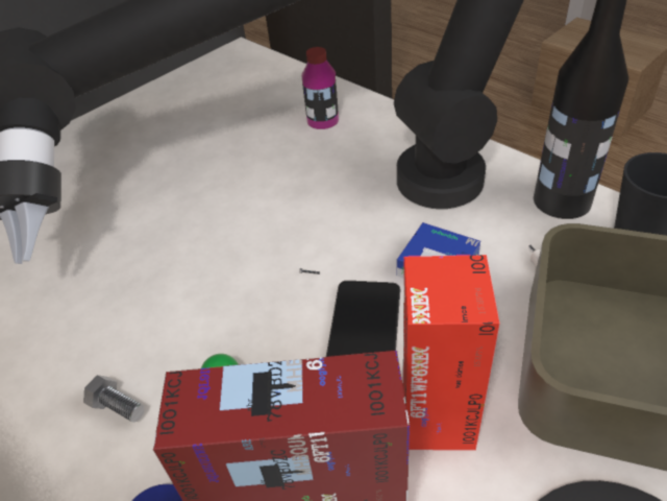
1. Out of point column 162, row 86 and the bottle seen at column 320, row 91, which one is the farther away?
point column 162, row 86
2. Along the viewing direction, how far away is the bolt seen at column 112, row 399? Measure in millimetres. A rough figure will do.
621
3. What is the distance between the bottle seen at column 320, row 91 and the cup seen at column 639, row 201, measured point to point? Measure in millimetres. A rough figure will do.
488
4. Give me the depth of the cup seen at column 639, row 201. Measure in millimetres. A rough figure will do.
669
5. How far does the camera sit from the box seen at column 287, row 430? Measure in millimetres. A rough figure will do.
392
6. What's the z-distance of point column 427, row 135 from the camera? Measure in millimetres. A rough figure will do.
747
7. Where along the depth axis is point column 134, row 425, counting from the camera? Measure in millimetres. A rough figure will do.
626
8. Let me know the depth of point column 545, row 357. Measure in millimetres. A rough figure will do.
643
